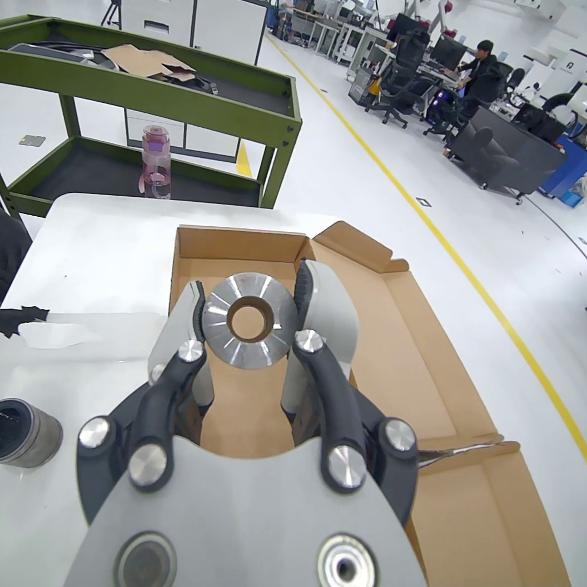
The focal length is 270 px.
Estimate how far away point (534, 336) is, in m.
1.452
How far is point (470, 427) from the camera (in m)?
0.374
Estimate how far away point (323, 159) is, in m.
2.236
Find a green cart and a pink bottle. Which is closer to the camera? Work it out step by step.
Green cart: at (135, 94), depth ≈ 45.5 cm
Pink bottle: at (155, 162), depth ≈ 70.1 cm
Depths: 45.5 < 70.1
Closer to the camera: green cart
